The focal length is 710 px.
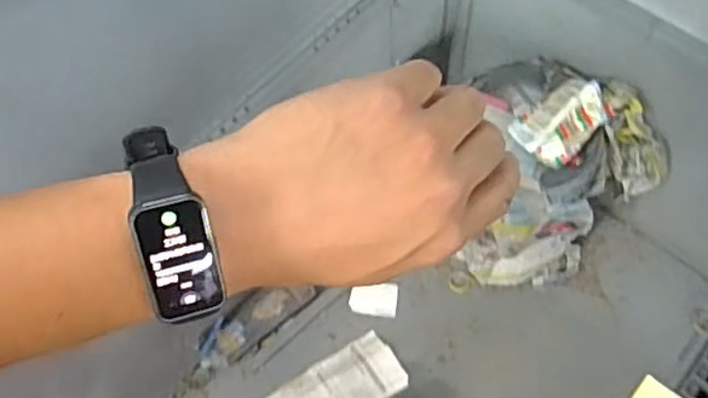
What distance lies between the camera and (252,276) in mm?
266

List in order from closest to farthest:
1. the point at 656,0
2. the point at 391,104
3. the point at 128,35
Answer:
the point at 391,104 → the point at 128,35 → the point at 656,0

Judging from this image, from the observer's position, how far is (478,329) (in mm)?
1473

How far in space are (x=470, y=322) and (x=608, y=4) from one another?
686mm

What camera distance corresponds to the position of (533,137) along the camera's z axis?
122.3 cm

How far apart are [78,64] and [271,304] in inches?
30.64

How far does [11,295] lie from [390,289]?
1284 millimetres

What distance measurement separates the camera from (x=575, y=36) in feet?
4.173

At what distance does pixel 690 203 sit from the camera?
1400 mm

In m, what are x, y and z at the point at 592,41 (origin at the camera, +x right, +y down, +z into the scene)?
(0.427, -0.279, 1.248)

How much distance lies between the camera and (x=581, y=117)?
1200mm

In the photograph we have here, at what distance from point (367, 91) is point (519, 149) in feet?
3.322

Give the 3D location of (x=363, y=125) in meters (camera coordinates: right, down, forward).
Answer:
(0.005, -0.027, 0.265)

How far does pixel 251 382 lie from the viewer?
1.413m

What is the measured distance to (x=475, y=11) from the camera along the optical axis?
1410 millimetres

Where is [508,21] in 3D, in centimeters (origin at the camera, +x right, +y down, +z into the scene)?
(30.3, -34.2, 136.4)

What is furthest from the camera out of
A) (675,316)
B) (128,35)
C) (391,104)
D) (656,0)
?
(675,316)

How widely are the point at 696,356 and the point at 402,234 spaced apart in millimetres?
1368

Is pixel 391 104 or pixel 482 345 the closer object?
pixel 391 104

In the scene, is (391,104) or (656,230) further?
(656,230)

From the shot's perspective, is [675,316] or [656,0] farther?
[675,316]

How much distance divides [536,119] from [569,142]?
0.229 feet

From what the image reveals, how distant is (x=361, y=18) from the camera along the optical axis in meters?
1.155
